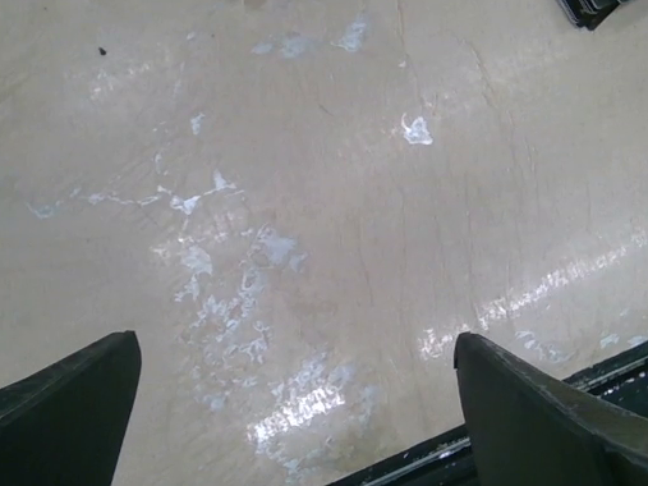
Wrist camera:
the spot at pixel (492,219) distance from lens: 34.0 cm
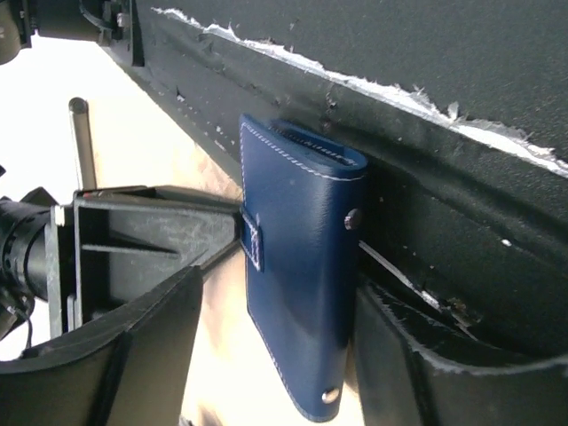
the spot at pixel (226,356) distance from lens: 26.3 cm
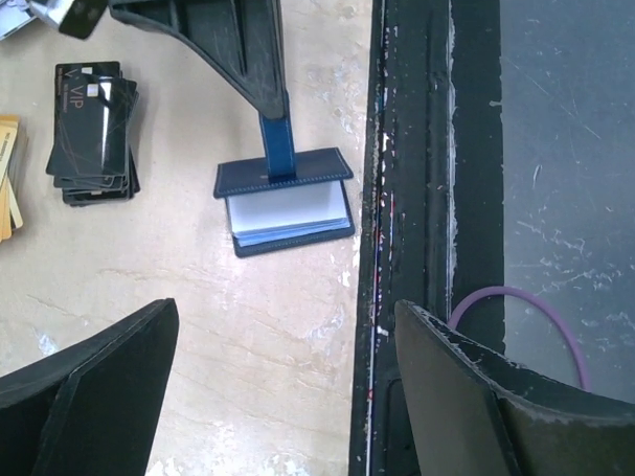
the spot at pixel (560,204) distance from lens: 40.8 cm
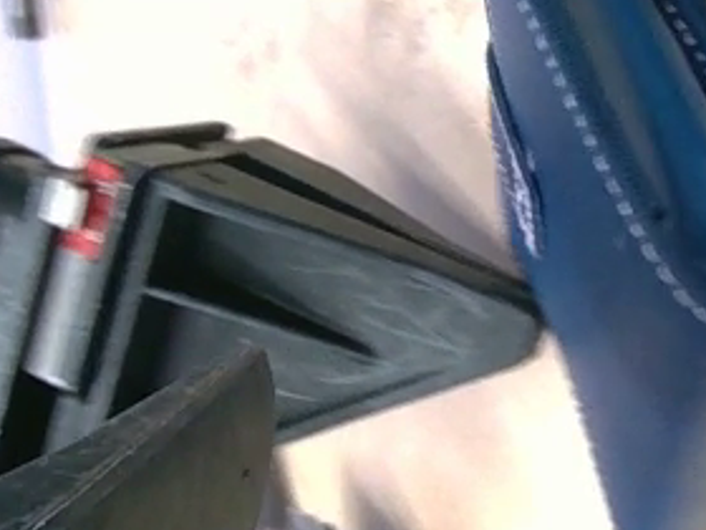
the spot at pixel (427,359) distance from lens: 22.3 cm
